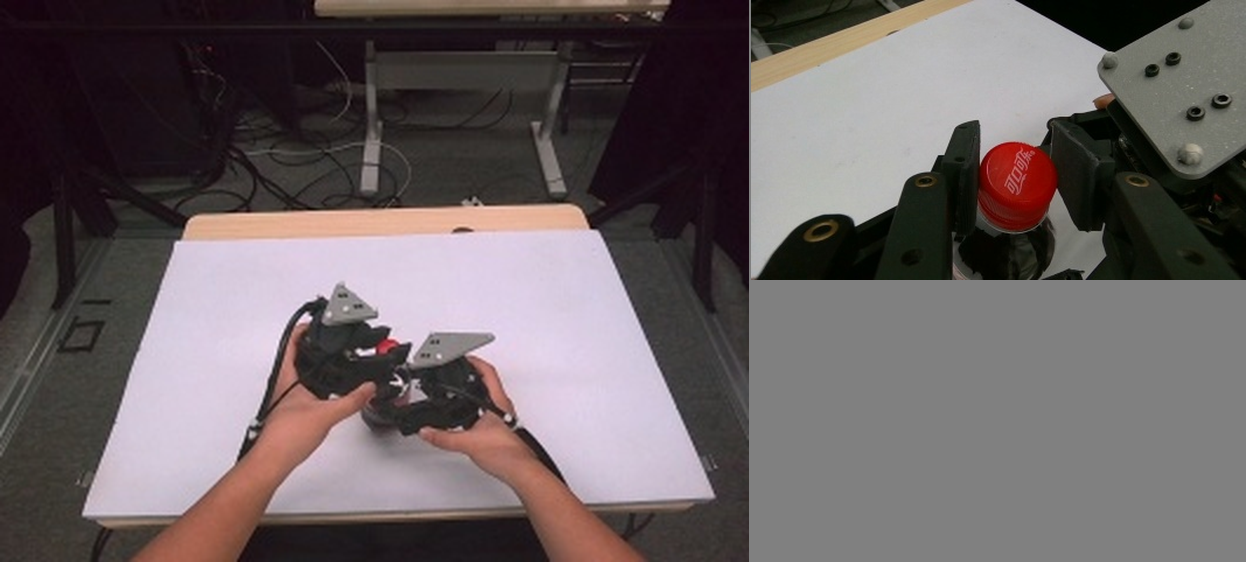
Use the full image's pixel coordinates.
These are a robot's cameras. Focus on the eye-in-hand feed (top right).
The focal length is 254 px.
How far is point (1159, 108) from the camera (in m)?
0.09
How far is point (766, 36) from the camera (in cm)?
114.0
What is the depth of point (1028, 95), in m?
0.38
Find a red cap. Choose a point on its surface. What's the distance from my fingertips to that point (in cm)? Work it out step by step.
Where the fingertips would meet: at (1021, 154), depth ≈ 11.2 cm
Red cap: at (1016, 182), depth ≈ 8.7 cm
Forward = object depth − fingertip depth = 8.7 − 11.2 = -2.5 cm
Right of the fingertips ≈ -0.4 cm
Down from the fingertips ≈ 0.8 cm
Total distance = √(forward² + right² + down²) = √((-2.5)² + (-0.4)² + 0.8²) = 2.7 cm
